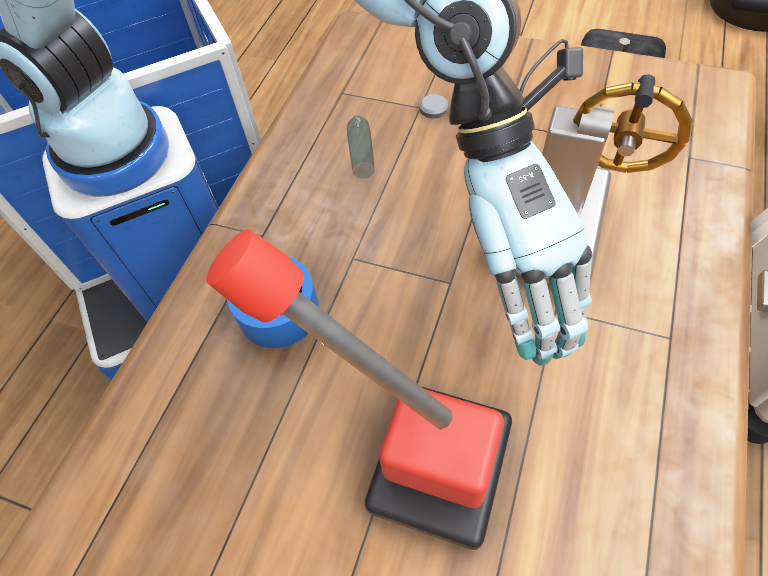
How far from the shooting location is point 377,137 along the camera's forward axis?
0.878m

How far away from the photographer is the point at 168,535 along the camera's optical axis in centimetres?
59.3

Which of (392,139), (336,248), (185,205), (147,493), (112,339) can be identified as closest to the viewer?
(147,493)

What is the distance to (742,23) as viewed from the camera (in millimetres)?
2123

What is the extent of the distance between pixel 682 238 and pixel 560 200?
336 millimetres

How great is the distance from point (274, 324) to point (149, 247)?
1.960 ft

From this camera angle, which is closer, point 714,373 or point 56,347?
point 714,373

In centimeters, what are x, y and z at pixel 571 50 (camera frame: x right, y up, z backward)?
(16.4, 20.8, -51.7)

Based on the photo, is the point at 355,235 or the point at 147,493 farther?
the point at 355,235

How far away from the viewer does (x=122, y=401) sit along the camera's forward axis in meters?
0.674

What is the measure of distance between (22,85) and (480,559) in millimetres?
889

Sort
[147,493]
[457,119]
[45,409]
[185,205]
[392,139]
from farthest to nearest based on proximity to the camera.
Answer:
1. [45,409]
2. [185,205]
3. [392,139]
4. [147,493]
5. [457,119]

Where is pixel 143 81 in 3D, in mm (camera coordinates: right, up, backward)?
(-460, 395, -1129)

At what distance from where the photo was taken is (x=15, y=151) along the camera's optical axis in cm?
112.4

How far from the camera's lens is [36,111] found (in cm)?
90.3

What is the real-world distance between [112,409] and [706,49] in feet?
7.408

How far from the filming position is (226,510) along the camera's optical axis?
60.3 cm

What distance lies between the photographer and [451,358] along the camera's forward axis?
0.679 metres

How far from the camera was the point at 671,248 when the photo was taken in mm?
742

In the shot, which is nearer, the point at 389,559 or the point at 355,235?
the point at 389,559

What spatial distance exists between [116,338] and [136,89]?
582 mm

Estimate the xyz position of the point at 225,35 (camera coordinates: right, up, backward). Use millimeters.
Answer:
(-314, 500, -1170)

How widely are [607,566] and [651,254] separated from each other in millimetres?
376
